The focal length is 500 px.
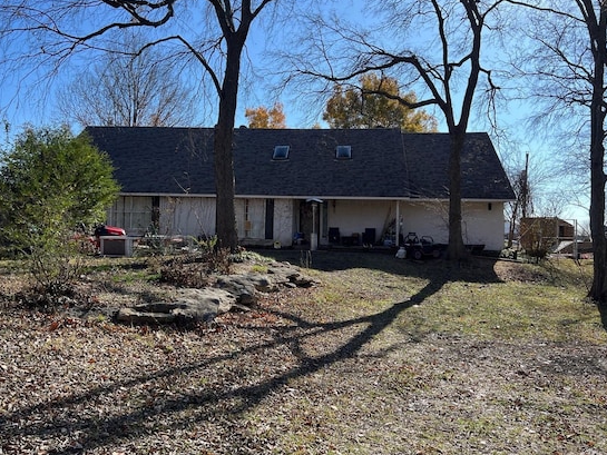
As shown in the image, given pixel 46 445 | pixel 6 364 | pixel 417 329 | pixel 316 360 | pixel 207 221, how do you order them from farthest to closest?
pixel 207 221 > pixel 417 329 > pixel 316 360 > pixel 6 364 > pixel 46 445

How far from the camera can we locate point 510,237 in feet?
87.0

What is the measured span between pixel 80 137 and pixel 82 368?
11.5 metres

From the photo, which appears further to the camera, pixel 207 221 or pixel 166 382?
pixel 207 221

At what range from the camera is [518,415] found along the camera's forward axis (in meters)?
4.75

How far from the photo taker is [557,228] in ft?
69.3

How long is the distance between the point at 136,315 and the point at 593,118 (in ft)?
50.7

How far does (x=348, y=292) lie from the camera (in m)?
11.3

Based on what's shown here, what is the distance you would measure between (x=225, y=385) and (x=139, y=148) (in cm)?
2079

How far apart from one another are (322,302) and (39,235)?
16.9 ft

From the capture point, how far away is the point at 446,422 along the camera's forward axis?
14.8 ft

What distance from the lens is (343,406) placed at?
470 centimetres

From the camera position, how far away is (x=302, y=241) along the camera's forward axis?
21.1 meters

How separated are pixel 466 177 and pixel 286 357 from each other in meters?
18.2

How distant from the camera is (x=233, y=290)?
851 centimetres

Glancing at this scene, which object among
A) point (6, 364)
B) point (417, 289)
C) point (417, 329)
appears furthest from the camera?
point (417, 289)

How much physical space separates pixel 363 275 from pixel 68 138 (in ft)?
30.4

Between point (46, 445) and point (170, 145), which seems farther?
point (170, 145)

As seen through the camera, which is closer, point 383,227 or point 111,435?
point 111,435

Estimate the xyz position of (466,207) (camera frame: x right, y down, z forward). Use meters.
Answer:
(7.03, -0.87, 21.58)

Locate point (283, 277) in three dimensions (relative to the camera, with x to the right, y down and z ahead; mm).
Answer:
(-441, 1100, 10936)

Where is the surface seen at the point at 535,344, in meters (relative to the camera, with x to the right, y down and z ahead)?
(3.63, 1.83, 7.84)

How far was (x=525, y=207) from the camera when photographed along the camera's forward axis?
30693 mm
